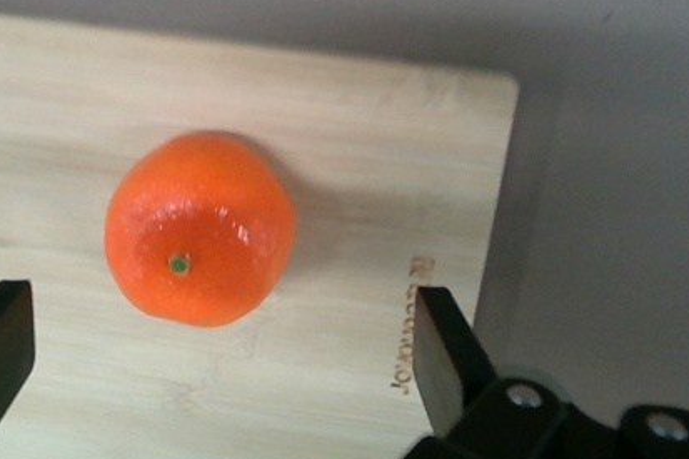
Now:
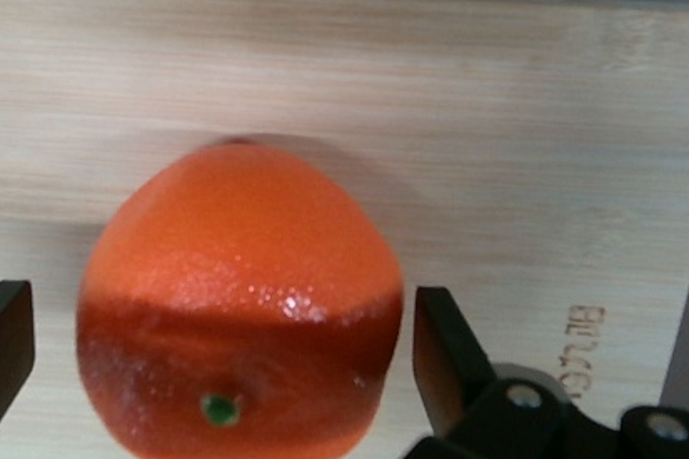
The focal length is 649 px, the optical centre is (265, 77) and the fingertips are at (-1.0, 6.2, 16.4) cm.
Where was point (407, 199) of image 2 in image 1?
[310, 177]
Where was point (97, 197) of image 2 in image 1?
[122, 163]
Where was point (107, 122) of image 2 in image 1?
[132, 117]
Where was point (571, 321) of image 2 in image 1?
[413, 267]
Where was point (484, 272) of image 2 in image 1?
[358, 229]
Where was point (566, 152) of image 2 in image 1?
[406, 155]
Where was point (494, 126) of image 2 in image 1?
[363, 136]
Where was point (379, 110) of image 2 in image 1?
[295, 121]
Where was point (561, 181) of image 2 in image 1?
[404, 173]
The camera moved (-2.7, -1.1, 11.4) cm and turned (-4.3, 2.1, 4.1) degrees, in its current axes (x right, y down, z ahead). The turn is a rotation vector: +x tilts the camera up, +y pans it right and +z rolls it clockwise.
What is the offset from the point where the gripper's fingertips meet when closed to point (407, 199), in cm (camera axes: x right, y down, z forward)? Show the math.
Match in image 1: (310, 177)
Lens distortion: small
Without the rotation = (310, 177) rotated by (4.3, -2.1, -4.1) degrees = (291, 125)
Disparity in x = 291 − 407 = -116 px
Pixels from centre = 291 − 265 = 26 px
Depth = (focal length × move right − pixels from centre × move ahead) ÷ disparity = (649 × (-2.7) − 26 × 11.4) ÷ (-116) = (-1752.3 − 296.4) ÷ (-116) = -2048.7 ÷ (-116) = 17.7 cm
Right of the camera = (x − centre x) × depth ÷ focal length = (407 − 265) × 17.7 ÷ 649 = 3.9 cm
Down from the camera = (y − centre y) × depth ÷ focal length = (199 − 77) × 17.7 ÷ 649 = 3.3 cm
Offset = (right, down, depth) − fingertips = (3.9, 3.3, 17.7) − (-1.0, 6.2, 16.4) = (4.9, -2.9, 1.3) cm
Is that point where the fingertips would close? no
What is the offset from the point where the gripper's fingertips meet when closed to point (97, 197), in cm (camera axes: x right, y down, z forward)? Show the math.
Match in image 1: (122, 163)
Lens distortion: small
Without the rotation = (122, 163) rotated by (4.3, -2.1, -4.1) degrees = (103, 125)
Disparity in y = 125 − 197 = -72 px
Pixels from centre = 125 − 77 = 48 px
Depth = (focal length × move down − pixels from centre × move ahead) ÷ disparity = (649 × (-1.1) − 48 × 11.4) ÷ (-72) = (-713.9 − 547.2) ÷ (-72) = -1261.1 ÷ (-72) = 17.5 cm
Right of the camera = (x − centre x) × depth ÷ focal length = (97 − 265) × 17.5 ÷ 649 = -4.5 cm
Down from the camera = (y − centre y) × depth ÷ focal length = (197 − 77) × 17.5 ÷ 649 = 3.2 cm
Offset = (right, down, depth) − fingertips = (-4.5, 3.2, 17.5) − (-1.0, 6.2, 16.4) = (-3.5, -3.0, 1.1) cm
Is that point where the fingertips would close? no
